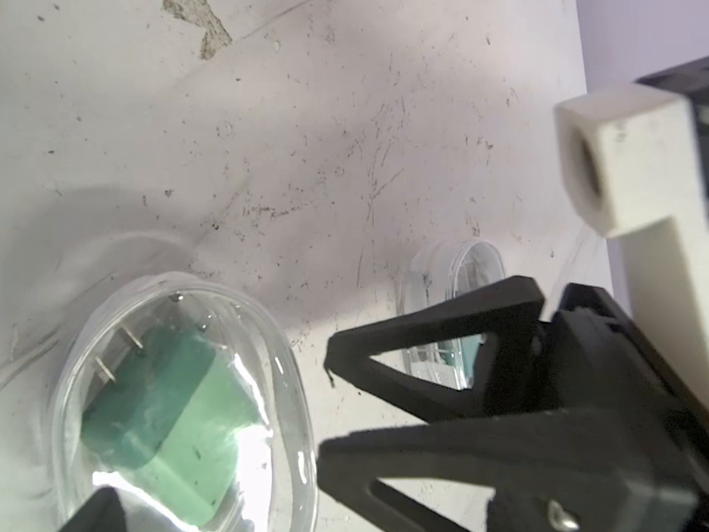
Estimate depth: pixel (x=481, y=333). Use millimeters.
193mm
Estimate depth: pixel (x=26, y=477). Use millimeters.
153mm
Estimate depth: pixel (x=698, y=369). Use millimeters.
145mm
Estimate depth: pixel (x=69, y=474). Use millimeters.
152mm
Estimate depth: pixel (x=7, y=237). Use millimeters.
151mm
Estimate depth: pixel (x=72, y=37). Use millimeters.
167mm
